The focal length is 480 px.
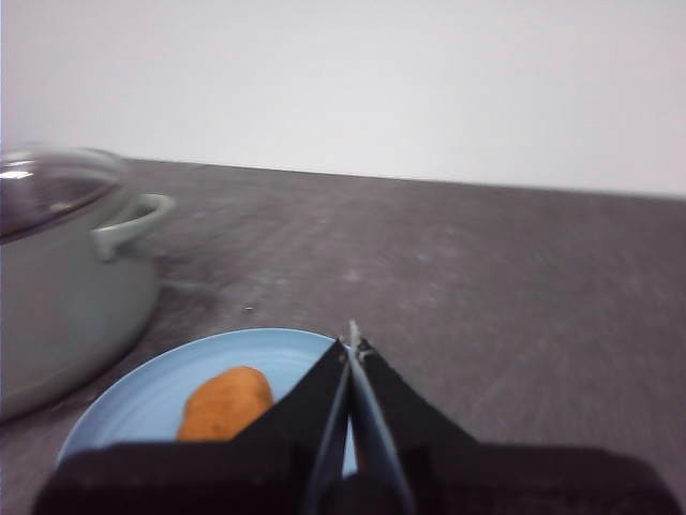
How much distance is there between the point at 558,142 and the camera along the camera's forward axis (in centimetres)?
69.9

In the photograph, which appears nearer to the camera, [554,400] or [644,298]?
[554,400]

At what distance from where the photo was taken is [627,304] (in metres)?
0.442

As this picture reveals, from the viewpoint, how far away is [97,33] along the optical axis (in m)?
0.854

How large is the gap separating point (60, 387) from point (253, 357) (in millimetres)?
130

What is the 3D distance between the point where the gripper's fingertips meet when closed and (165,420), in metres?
0.245

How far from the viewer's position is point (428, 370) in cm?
37.2

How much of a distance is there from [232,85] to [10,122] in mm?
530

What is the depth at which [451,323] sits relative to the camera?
0.425 meters

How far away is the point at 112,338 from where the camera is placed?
0.356 meters

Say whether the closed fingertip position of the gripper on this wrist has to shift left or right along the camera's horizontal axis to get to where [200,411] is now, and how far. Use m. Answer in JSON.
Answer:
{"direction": "left", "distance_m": 0.082}

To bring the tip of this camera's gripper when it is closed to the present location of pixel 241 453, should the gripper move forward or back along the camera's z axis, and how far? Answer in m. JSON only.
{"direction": "back", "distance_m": 0.078}

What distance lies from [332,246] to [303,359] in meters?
0.225

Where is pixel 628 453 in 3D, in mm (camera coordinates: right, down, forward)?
(170, 121, 297)

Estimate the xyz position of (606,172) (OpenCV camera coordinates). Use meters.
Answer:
(0.365, -0.120, 0.697)

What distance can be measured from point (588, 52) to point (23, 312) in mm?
687

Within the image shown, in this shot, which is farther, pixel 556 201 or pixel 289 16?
pixel 289 16

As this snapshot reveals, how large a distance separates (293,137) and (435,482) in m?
0.814

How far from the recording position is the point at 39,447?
31.5 cm

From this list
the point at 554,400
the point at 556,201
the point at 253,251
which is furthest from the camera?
the point at 556,201

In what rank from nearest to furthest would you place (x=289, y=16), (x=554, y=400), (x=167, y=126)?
(x=554, y=400), (x=289, y=16), (x=167, y=126)

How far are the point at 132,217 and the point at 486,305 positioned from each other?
1.019 feet

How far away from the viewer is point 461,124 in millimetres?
733

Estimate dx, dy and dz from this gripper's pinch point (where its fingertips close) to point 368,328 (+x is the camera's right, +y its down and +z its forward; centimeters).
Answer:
(1.5, 3.8, 28.9)

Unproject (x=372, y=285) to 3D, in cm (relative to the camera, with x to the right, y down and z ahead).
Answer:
(2.1, 3.0, 48.7)

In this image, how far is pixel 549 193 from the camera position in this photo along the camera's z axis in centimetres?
70.8

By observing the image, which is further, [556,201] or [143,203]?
[556,201]
